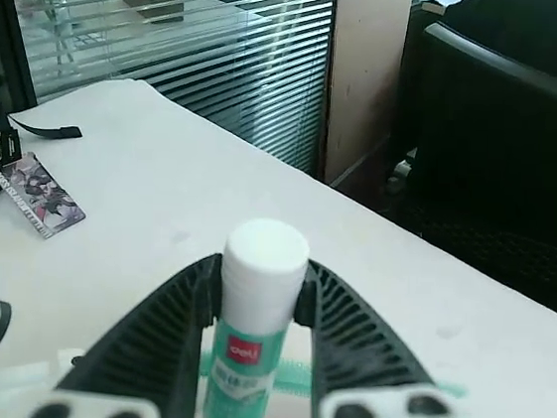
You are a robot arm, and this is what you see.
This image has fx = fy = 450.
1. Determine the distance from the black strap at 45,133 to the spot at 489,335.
approx. 0.524 m
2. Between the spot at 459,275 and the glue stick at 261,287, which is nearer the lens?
the glue stick at 261,287
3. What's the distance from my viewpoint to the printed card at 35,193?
approx. 0.411 m
